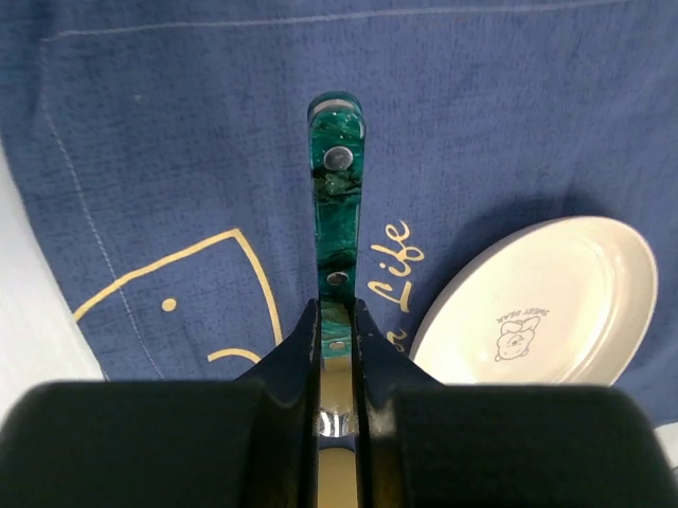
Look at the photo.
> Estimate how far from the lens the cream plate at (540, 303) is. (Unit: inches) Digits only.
11.4
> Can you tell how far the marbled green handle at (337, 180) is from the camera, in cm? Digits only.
9.6
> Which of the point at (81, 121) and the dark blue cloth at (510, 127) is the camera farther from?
dark blue cloth at (510, 127)
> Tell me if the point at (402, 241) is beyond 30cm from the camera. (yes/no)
No.
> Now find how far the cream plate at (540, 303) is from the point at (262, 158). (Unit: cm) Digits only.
21.8
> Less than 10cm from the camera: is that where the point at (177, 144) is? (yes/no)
No.
